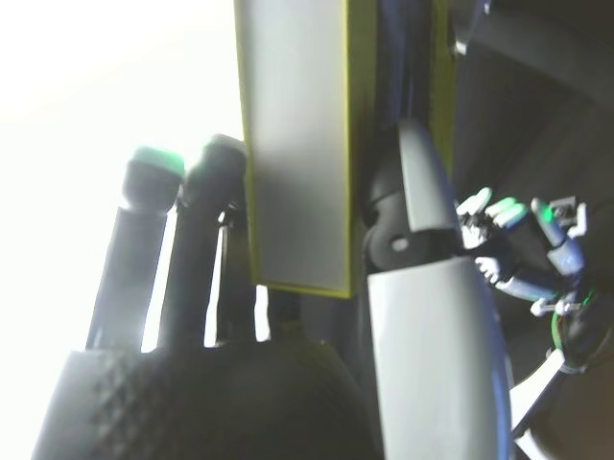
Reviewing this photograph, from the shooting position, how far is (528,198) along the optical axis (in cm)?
51.6

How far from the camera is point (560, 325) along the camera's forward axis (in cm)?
37.0
